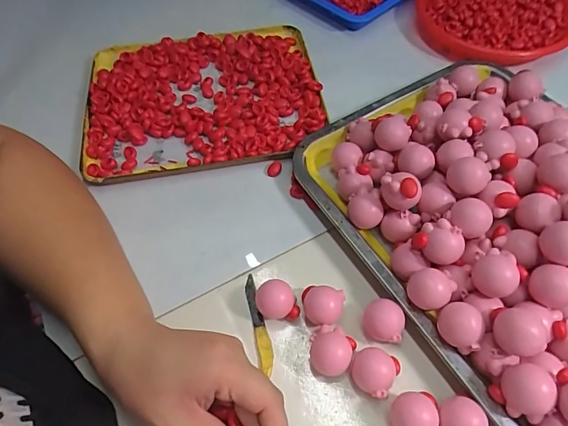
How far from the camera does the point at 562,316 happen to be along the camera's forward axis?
0.275 metres

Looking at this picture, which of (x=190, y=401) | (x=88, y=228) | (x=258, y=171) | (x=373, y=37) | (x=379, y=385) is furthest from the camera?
(x=373, y=37)

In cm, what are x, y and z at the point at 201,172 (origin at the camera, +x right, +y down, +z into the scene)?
(-8.0, -3.9, 39.0)

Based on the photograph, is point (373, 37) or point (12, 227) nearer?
point (12, 227)

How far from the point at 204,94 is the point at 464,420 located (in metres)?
0.398

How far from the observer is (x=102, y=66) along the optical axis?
0.493 metres

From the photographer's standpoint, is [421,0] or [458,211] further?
[421,0]

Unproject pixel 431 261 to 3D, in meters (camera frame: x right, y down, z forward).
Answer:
(0.109, 0.035, 0.297)

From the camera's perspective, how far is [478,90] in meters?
0.407

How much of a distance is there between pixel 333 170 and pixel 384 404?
204 mm

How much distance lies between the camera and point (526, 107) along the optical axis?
364 millimetres

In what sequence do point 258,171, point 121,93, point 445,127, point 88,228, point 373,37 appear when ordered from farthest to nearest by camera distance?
point 373,37 > point 121,93 > point 258,171 > point 445,127 > point 88,228

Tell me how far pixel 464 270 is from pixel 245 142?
230mm

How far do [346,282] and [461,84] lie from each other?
9.75 inches

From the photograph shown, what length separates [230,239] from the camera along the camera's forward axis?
1.186 ft

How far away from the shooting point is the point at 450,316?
272 millimetres

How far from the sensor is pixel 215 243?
360 millimetres

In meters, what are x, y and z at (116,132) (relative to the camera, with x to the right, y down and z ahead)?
(-0.177, -0.085, 0.425)

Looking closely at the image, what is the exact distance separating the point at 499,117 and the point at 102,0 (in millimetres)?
794

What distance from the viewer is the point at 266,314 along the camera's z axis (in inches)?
12.13

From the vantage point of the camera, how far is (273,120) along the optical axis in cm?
42.2

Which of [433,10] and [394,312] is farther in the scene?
[433,10]

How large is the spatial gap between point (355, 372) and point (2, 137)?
12.93 inches
